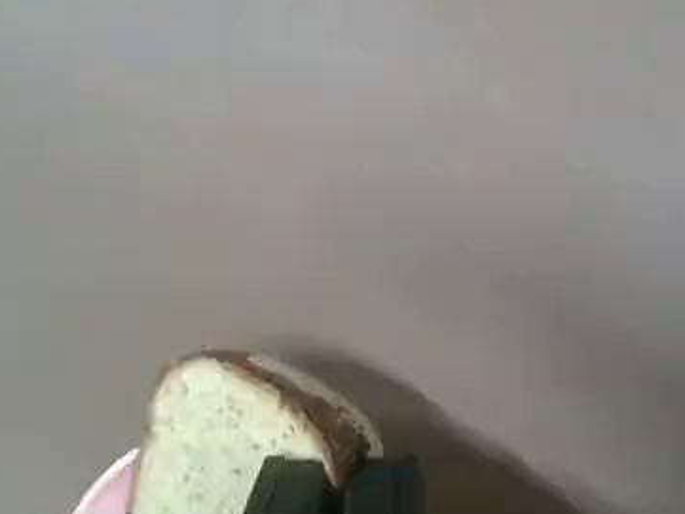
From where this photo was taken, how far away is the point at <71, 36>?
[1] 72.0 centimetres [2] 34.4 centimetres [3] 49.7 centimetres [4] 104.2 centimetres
2

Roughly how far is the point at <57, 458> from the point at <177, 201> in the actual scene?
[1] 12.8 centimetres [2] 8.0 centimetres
1

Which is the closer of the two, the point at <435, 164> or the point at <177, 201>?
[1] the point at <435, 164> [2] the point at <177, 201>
1

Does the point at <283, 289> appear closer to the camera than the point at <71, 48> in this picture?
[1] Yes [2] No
1

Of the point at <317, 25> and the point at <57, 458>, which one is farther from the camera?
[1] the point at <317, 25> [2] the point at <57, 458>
2

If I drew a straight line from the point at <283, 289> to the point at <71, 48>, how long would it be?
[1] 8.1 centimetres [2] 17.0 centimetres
2

